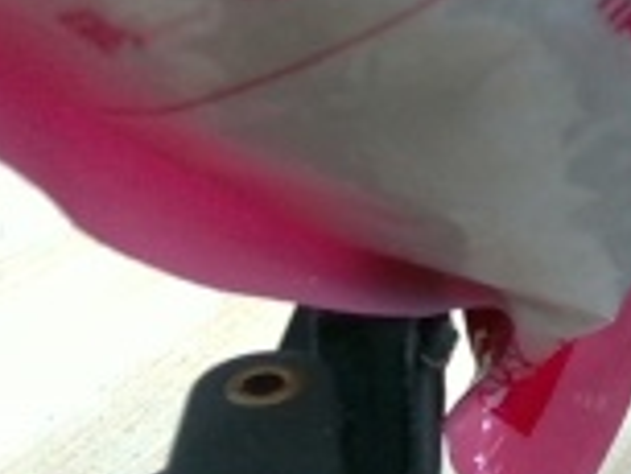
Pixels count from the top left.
**Question:** Is distance camera to the point at (6, 459) smaller than 23 cm?
**Answer:** yes

**Question:** what depth is the point at (101, 249) at
(in cm)
**Answer:** 18.5

**Question:** depth from camera for the point at (26, 216)
(in cm)
**Answer:** 19.3

**Question:** Is distance camera to the point at (55, 265) smaller than 40 cm?
**Answer:** yes

